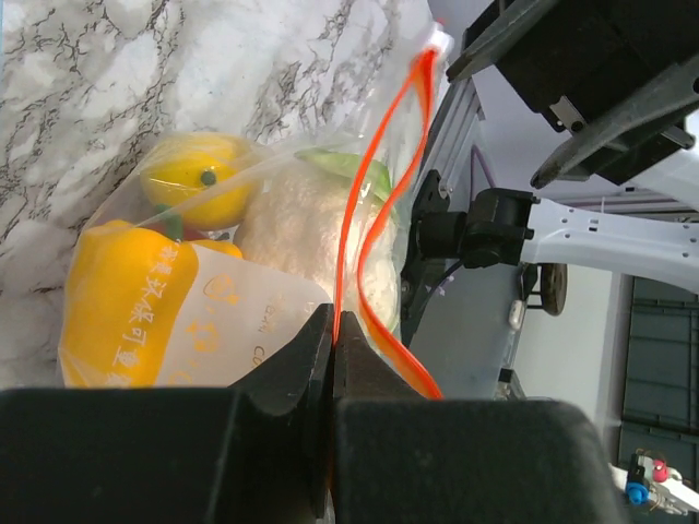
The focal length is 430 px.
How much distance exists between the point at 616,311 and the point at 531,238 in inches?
89.30

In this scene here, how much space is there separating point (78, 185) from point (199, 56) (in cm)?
13.2

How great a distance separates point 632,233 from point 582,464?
0.496m

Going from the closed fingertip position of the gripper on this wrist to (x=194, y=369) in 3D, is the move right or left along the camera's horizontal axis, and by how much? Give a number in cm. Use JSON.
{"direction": "left", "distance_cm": 5.5}

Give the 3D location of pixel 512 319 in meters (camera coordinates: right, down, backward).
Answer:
(0.349, 0.113, -0.929)

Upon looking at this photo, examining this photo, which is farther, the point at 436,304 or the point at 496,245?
the point at 436,304

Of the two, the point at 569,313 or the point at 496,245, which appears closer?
the point at 496,245

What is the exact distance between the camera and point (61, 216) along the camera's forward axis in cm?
24.4

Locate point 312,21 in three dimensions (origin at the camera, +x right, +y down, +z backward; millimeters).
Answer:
(-38, -236, -408)

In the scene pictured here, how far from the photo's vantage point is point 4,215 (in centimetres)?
22.3

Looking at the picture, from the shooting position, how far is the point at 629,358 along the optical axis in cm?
219.3

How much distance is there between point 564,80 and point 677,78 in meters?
0.056

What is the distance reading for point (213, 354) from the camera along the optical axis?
16.8cm

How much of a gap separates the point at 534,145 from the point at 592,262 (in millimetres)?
367

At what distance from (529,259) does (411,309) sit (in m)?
0.164

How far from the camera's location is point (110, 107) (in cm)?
26.4

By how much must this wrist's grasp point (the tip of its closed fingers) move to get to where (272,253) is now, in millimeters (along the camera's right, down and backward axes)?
(-29, -25, -41)

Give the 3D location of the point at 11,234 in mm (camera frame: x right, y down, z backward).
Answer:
(-182, -18, -226)

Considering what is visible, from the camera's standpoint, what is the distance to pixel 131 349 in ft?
0.562

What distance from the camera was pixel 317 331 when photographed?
0.379 feet

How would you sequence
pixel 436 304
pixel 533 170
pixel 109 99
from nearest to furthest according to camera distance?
pixel 109 99 → pixel 436 304 → pixel 533 170

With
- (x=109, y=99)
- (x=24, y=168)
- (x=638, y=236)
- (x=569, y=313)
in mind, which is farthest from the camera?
(x=569, y=313)

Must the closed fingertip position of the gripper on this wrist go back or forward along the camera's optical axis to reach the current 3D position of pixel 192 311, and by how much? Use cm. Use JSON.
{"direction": "forward", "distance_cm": 2.5}

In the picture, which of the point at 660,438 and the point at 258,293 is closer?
the point at 258,293

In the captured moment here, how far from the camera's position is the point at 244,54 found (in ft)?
1.131

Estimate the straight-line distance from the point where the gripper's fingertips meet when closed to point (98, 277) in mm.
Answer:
105

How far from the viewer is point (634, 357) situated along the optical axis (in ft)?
7.178
